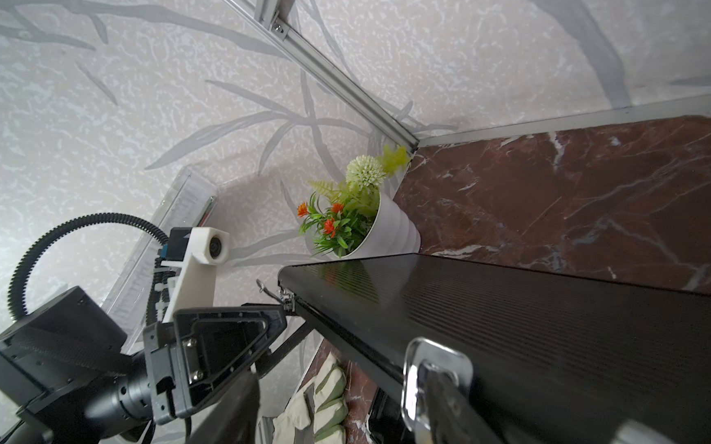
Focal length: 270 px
please estimate depth for the surface at (647,138)
(in mm) Just the number.
297
What depth would a depth sensor at the camera report for the surface at (87,177) (mm)? Just the number.
448
camera to the surface at (609,247) distance pls
(in mm) Just the number.
280
